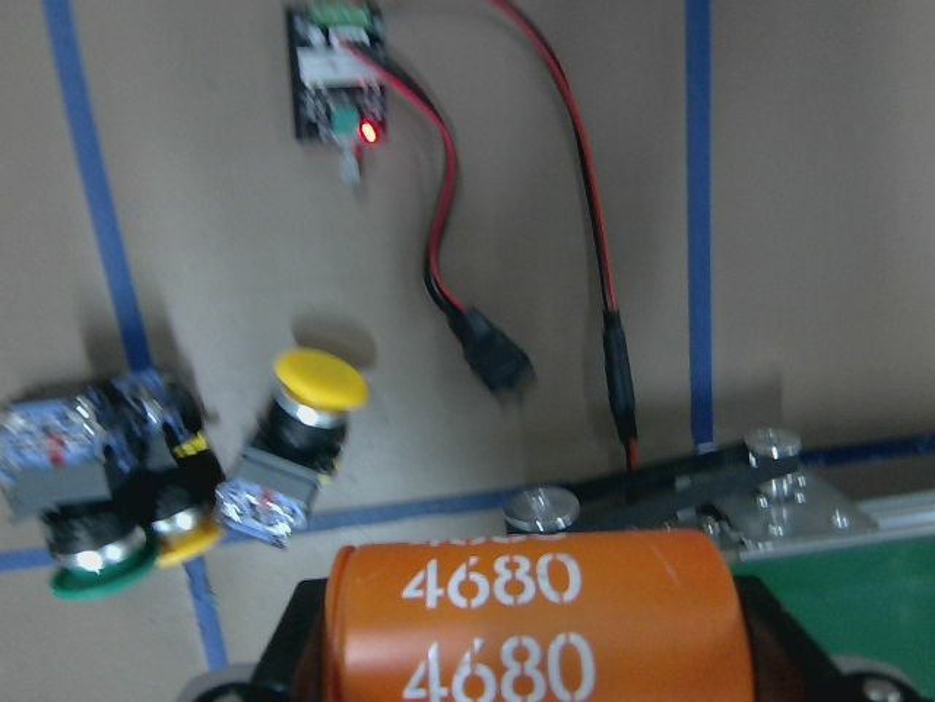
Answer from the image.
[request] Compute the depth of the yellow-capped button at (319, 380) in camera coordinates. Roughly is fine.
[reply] 26 centimeters
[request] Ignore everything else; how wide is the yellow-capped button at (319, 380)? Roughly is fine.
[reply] 4 centimeters
